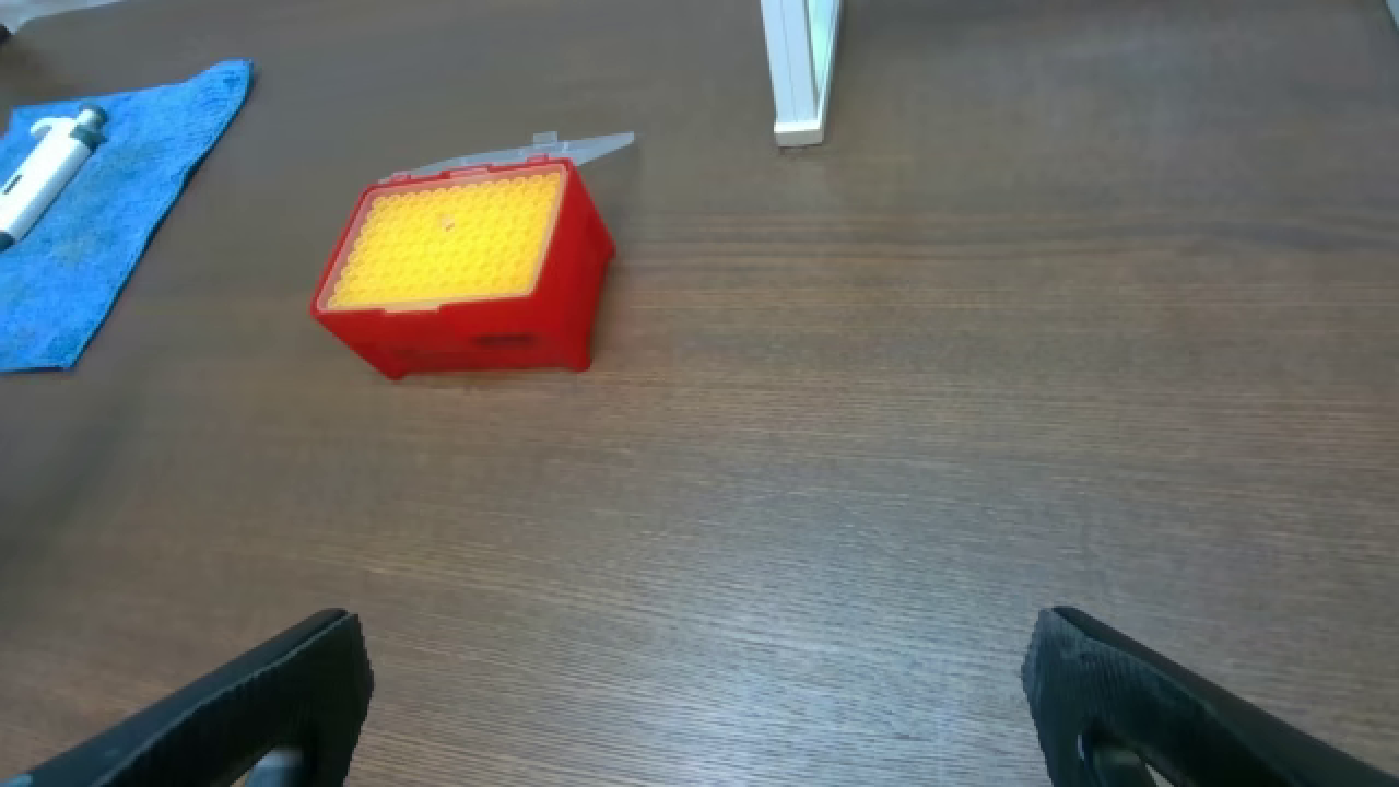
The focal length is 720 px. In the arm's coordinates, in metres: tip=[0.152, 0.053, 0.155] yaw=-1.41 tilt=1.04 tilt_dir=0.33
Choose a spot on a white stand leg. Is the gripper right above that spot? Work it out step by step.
White stand leg: at (798, 66)
Where the gripper would land: (831, 736)
Offset right in the picture ≈ 0.008 m, ignoring height (the point only appears left of the landing spot because of the viewpoint)
Offset up in the picture ≈ 0.302 m
Picture right, in the arm's axes = (cos(yaw), sin(yaw)) = (cos(-1.41), sin(-1.41)) = (0.160, -0.987)
Picture up, in the arm's axes = (-sin(yaw), cos(yaw)) = (0.987, 0.160)
Move = offset right · picture right + offset up · picture up = 0.008 · (0.160, -0.987) + 0.302 · (0.987, 0.160) = (0.299, 0.040) m
Goal = tip + move = (0.152, 0.053) + (0.299, 0.040) = (0.451, 0.093) m
Length of the move = √(0.299² + 0.040²) = 0.302 m
Lined up (within 0.02 m)? 0.302 ≥ 0.02, so no
